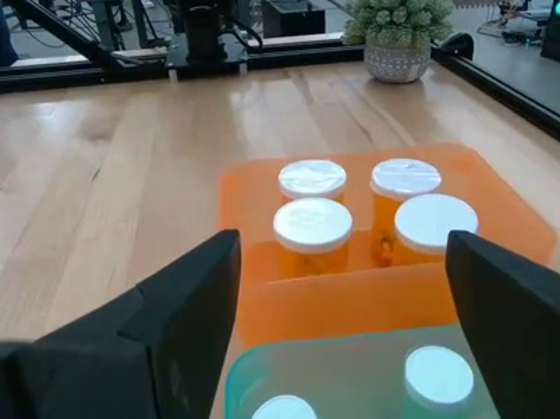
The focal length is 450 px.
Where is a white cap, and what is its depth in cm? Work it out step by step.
Pixel: (433, 215)
Opposite edges: (394, 224), (477, 224)
Apparent size = 477 - 394 = 83 px
True size: about 4.5 cm
Depth = focal length * true size / apparent size = 450 * 4.5 / 83 = 24.4 cm
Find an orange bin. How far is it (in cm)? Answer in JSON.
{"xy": [378, 298], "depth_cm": 22.7}
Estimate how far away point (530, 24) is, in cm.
389.9
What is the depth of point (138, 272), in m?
0.315
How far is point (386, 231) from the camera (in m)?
0.302
